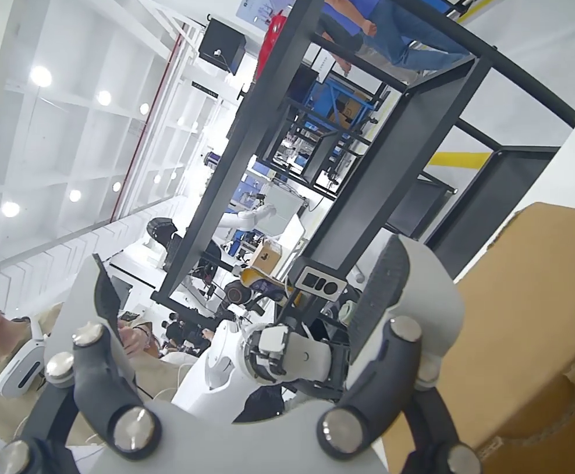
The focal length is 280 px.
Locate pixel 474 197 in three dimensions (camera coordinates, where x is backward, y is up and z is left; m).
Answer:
(-0.883, 0.111, -0.553)

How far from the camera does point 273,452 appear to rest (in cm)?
5.5

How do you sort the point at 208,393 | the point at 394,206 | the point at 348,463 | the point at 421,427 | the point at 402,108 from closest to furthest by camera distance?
the point at 348,463 → the point at 421,427 → the point at 208,393 → the point at 394,206 → the point at 402,108

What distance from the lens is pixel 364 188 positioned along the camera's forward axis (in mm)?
737

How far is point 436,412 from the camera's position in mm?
80

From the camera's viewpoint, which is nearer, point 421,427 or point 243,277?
point 421,427

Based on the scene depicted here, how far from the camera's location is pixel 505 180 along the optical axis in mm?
807

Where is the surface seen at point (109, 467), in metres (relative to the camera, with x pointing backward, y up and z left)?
(-0.048, -0.044, 0.033)

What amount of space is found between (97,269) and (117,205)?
5.930 m

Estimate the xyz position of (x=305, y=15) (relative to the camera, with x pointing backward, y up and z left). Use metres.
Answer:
(-0.494, 0.403, -0.034)

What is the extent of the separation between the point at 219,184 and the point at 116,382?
510mm

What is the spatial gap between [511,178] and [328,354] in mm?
798

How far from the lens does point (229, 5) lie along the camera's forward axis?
2.905 metres

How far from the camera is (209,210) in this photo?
563 mm

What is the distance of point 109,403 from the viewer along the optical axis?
0.195 ft

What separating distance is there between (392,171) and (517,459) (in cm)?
51.7

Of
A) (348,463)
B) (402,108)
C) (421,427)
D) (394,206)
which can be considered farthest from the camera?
(402,108)

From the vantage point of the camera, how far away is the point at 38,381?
0.685m

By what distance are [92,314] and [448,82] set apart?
28.34 inches

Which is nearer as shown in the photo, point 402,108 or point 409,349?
point 409,349

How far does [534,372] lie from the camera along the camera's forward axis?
17.2 cm

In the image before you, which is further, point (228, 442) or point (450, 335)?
point (450, 335)
